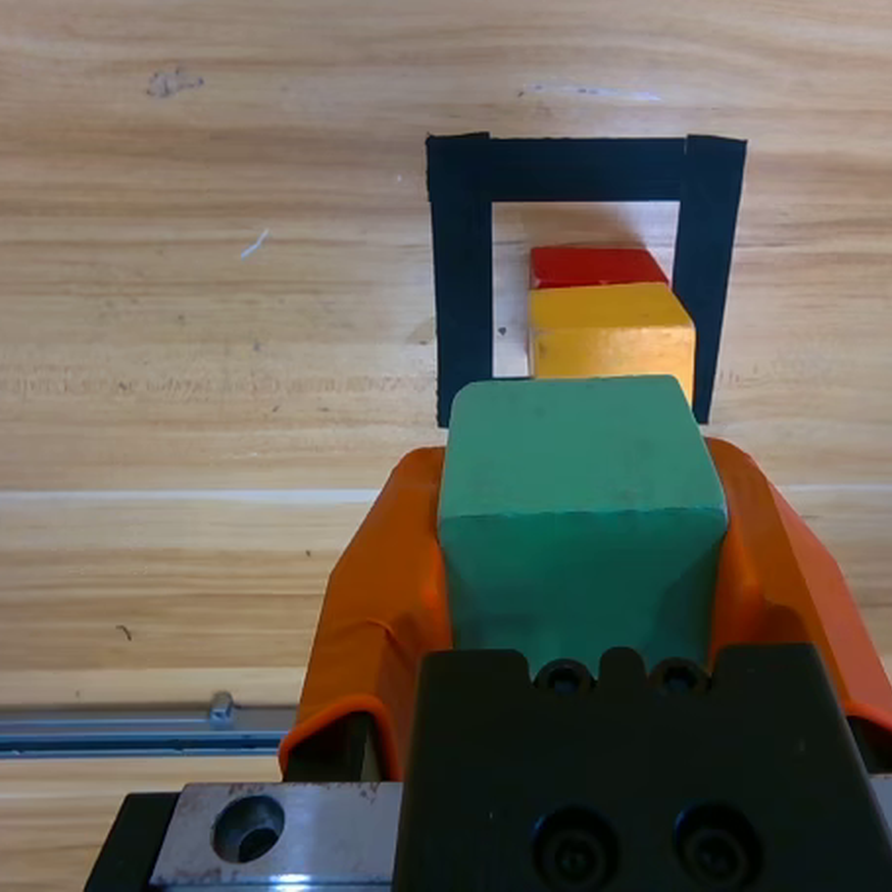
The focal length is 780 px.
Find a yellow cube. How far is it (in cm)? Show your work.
Position in the image: (612, 328)
Opposite edges: (532, 343), (694, 343)
Span in the image = 694 - 532 = 162 px
True span ~ 4.1 cm
Distance = focal length * true span / span in the image = 780 * 4.1 / 162 = 19.7 cm
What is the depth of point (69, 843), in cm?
38.7
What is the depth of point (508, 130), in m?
0.243
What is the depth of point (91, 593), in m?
0.318
